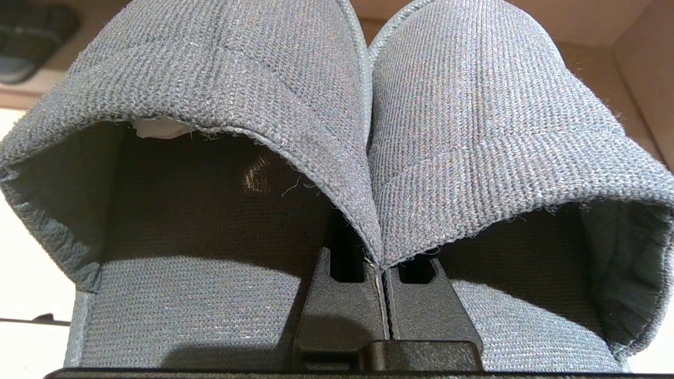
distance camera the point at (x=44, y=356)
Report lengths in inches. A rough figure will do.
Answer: 15 inches
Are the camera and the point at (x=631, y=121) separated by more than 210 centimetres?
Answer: No
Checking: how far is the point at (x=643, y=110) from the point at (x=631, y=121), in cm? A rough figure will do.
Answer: 8 centimetres
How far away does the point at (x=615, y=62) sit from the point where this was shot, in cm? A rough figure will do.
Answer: 109 centimetres
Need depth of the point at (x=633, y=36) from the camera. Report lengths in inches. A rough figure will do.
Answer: 42 inches
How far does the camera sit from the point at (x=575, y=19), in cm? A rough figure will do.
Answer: 106 centimetres
